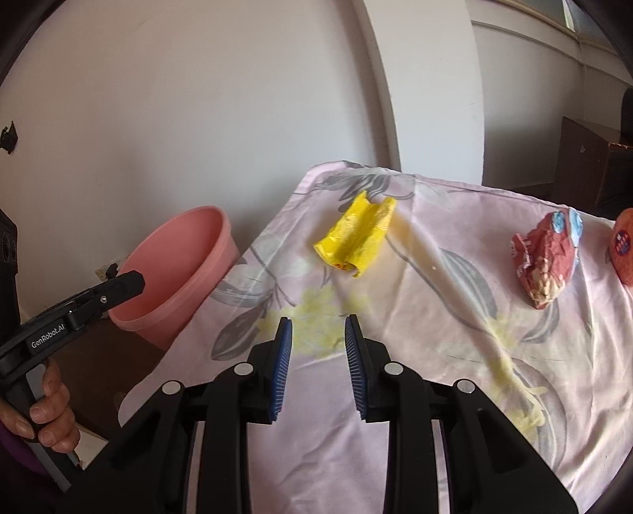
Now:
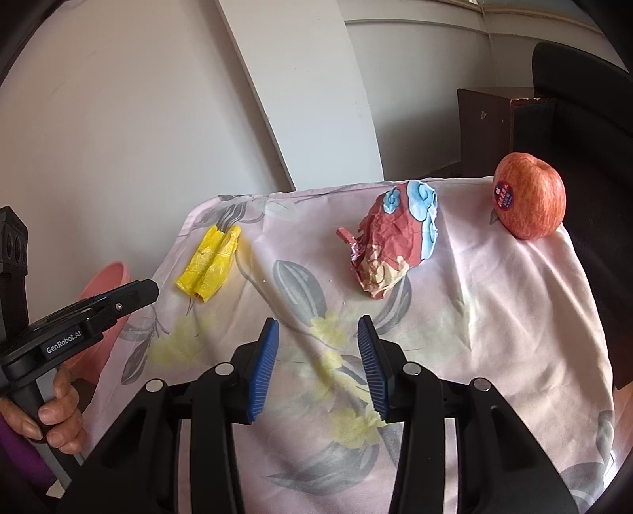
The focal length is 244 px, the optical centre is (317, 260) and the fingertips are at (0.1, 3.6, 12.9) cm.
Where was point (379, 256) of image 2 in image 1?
[549, 270]
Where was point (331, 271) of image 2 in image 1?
[496, 273]
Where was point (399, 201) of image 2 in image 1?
[564, 224]
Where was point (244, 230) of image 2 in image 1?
[396, 206]
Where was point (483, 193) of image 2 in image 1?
[602, 234]
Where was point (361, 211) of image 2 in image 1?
[512, 219]
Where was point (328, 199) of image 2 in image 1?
[480, 198]
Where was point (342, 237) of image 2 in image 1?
[517, 243]
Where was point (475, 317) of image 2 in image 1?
[596, 341]
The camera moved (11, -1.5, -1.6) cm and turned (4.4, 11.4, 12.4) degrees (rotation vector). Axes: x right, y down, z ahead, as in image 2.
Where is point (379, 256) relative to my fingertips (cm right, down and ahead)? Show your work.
In image 1: (549, 270)
Lens distortion: too large to triangulate
Depth by eye ≈ 18.1 cm
Right of the camera = (x - centre x) × depth / focal length = (379 - 317) × 18.1 / 244 = 4.6 cm
Down from the camera = (y - centre y) × depth / focal length = (256 - 260) × 18.1 / 244 = -0.3 cm
Offset = (right, down, depth) - fingertips = (4.6, -0.3, 18.1) - (0.1, 3.6, 12.9) = (4.5, -3.9, 5.2) cm
Is that point where the fingertips would close? no
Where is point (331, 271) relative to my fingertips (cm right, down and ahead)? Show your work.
In image 1: (496, 273)
Lens distortion: too large to triangulate
Depth by eye ≈ 22.0 cm
Right of the camera = (x - centre x) × depth / focal length = (331 - 317) × 22.0 / 244 = 1.3 cm
Down from the camera = (y - centre y) × depth / focal length = (271 - 260) × 22.0 / 244 = 1.0 cm
Offset = (right, down, depth) - fingertips = (1.3, 1.0, 22.0) - (0.1, 3.6, 12.9) = (1.2, -2.6, 9.1) cm
Is that point where the fingertips would close? no
